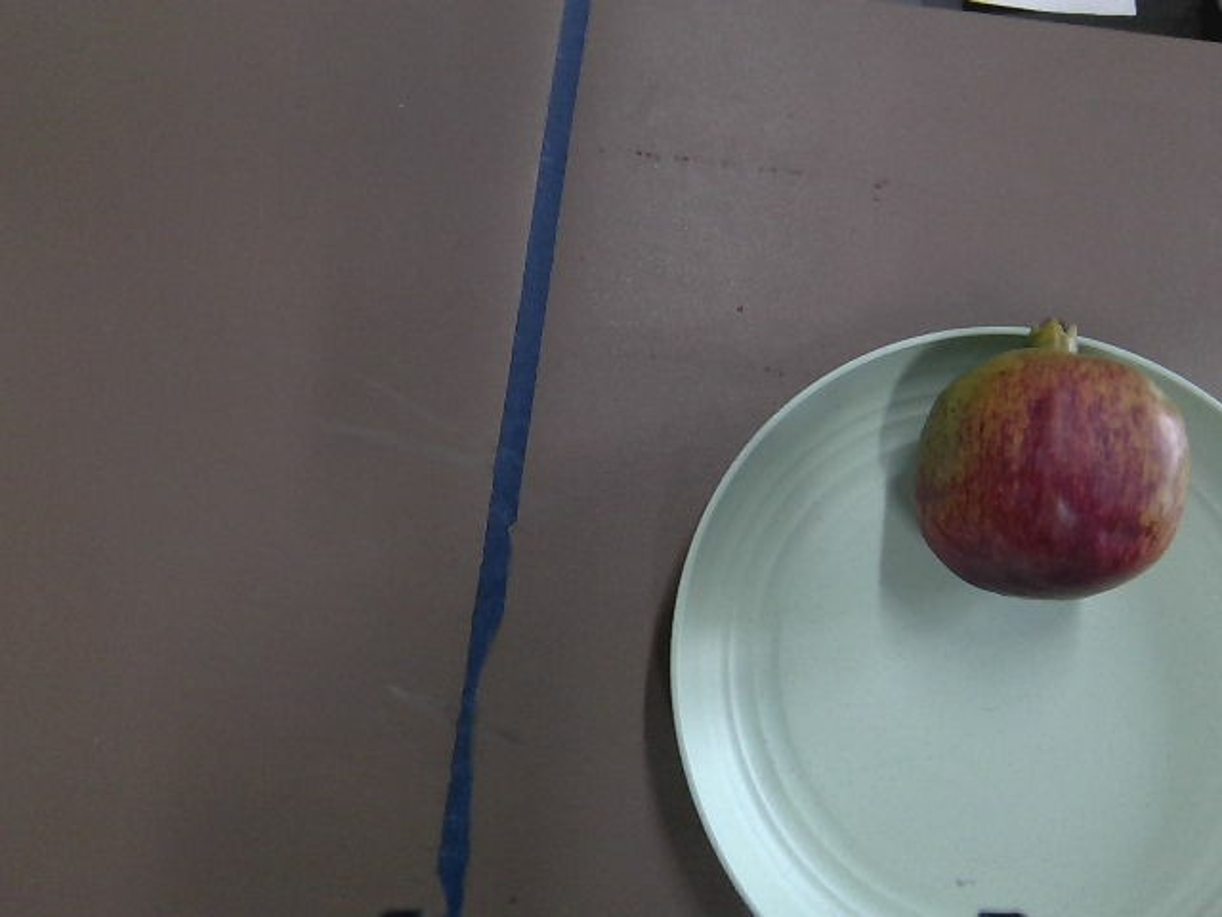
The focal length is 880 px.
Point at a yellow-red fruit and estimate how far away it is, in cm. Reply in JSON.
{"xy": [1054, 449], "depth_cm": 24.7}
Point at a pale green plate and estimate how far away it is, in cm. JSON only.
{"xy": [909, 744], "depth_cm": 29.6}
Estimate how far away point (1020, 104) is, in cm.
35.0
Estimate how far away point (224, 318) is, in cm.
32.3
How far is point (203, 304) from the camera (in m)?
0.324
